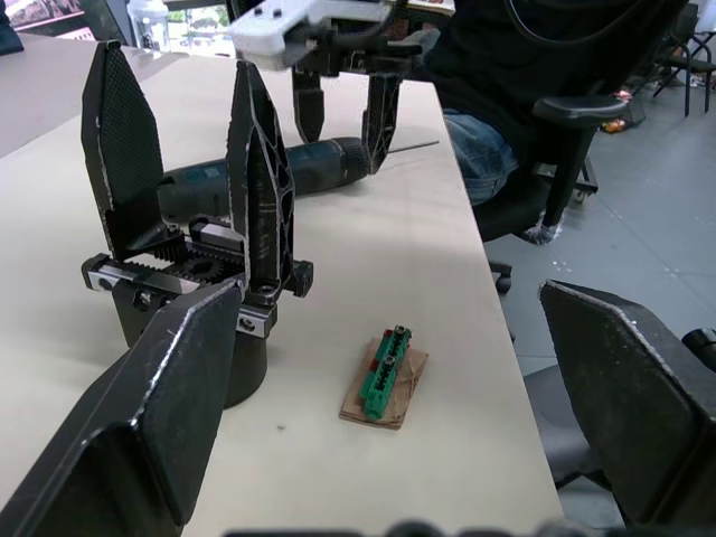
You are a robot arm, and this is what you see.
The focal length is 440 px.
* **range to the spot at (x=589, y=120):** 0.811 metres.
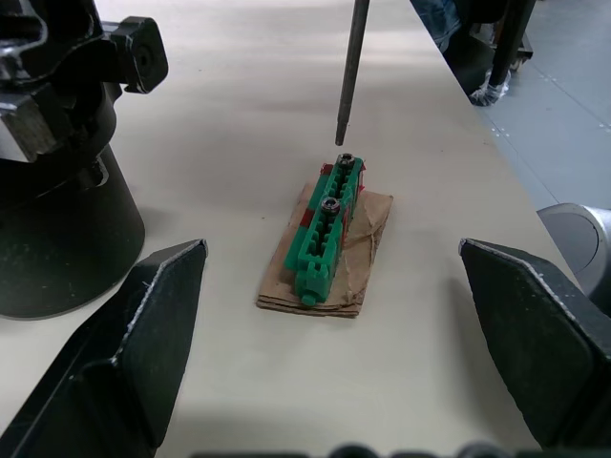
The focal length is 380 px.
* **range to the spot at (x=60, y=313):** 0.099 metres.
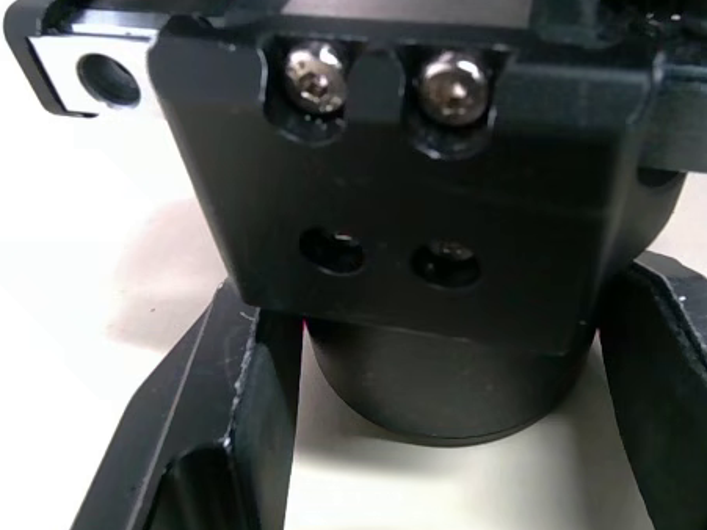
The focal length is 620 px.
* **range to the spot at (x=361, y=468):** 0.090 metres.
